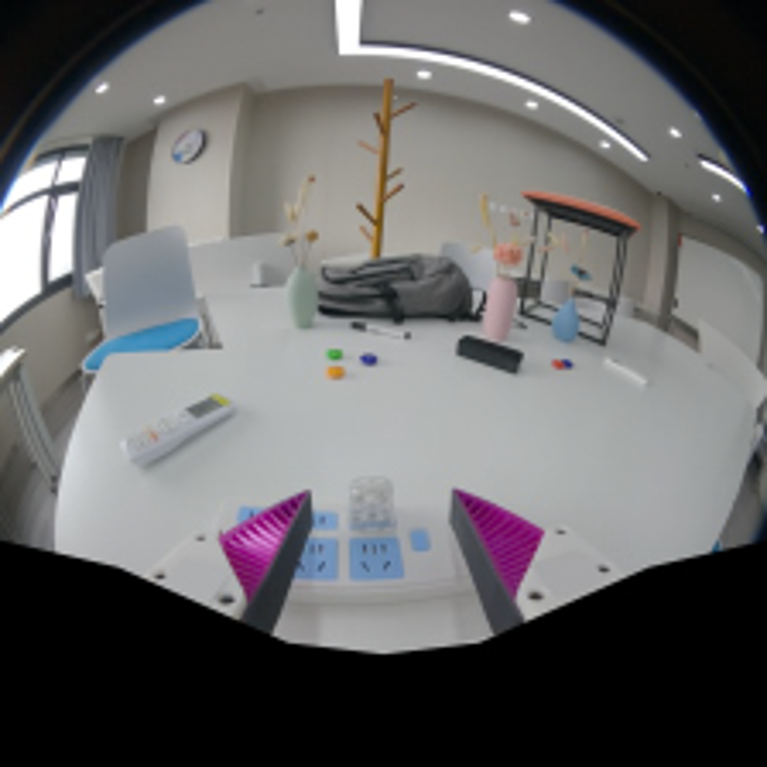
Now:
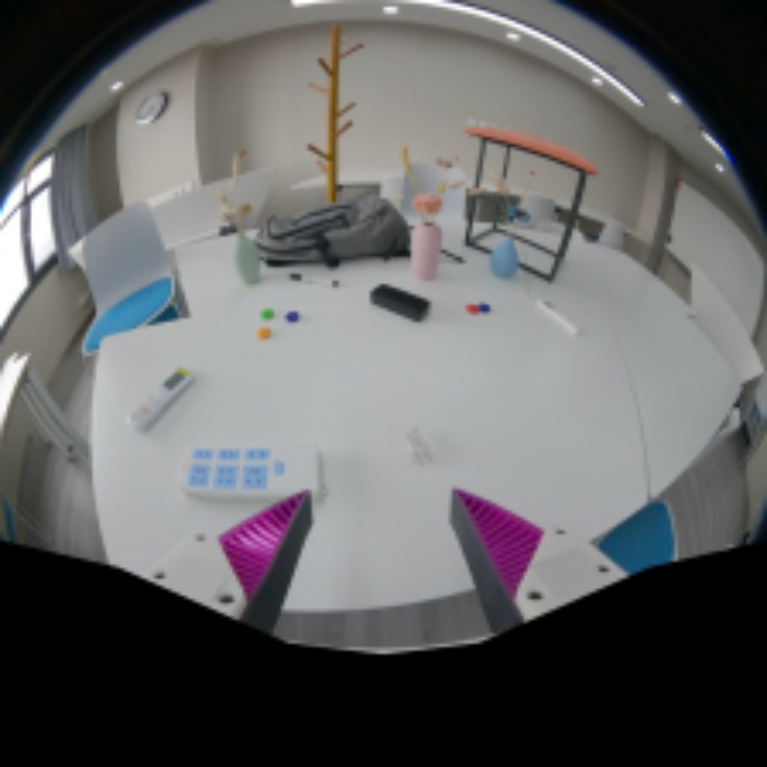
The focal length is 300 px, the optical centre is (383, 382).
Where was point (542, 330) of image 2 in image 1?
[619, 383]
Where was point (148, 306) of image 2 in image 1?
[168, 340]
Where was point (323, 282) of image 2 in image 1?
[392, 333]
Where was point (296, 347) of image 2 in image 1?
[382, 390]
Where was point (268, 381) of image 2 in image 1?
[354, 424]
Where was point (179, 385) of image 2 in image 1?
[211, 414]
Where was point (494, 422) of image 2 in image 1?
[626, 463]
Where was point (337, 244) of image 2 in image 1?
[405, 297]
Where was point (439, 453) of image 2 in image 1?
[596, 500]
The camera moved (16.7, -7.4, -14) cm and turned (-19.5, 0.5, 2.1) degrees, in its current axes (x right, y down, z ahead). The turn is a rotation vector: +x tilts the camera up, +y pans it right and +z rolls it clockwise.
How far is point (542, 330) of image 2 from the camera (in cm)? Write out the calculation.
Match in image 1: (619, 383)
Lens distortion: too large to triangulate
Depth by eye ~ 66.5 cm
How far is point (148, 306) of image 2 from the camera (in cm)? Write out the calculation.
Match in image 1: (168, 340)
Lens distortion: too large to triangulate
Depth by eye ~ 79.3 cm
